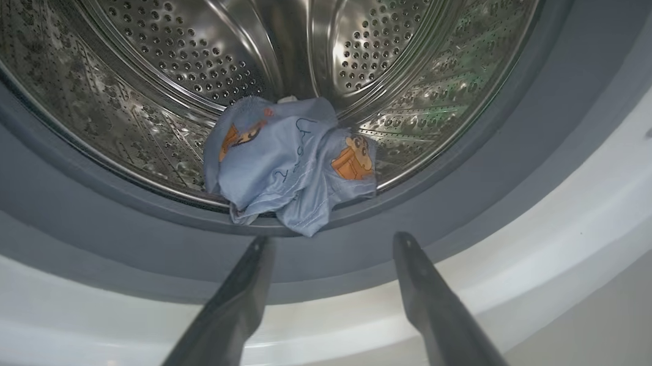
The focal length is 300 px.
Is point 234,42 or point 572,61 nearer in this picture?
point 572,61

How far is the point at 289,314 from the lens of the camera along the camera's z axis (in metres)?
0.223

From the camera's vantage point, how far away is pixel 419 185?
0.746 feet

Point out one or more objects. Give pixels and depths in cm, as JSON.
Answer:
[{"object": "light blue clothes", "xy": [287, 158], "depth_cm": 23.2}]

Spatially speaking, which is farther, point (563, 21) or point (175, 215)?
point (175, 215)

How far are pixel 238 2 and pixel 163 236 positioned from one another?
31.9 centimetres

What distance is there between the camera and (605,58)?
120 millimetres

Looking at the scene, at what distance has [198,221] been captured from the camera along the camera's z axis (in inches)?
8.70

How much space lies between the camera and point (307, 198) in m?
0.232

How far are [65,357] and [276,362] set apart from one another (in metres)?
0.143

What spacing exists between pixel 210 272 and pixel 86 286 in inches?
2.48

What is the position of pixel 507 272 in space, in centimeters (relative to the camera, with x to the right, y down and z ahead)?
(14.1, 7.0, 22.2)

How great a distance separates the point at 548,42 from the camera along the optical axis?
14.8 centimetres

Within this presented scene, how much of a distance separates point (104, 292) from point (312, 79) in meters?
0.382

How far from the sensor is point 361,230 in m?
0.221

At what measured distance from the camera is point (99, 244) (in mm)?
159

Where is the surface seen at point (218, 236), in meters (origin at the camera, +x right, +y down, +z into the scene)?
(-0.076, 0.038, 0.217)

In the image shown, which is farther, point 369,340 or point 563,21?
point 369,340
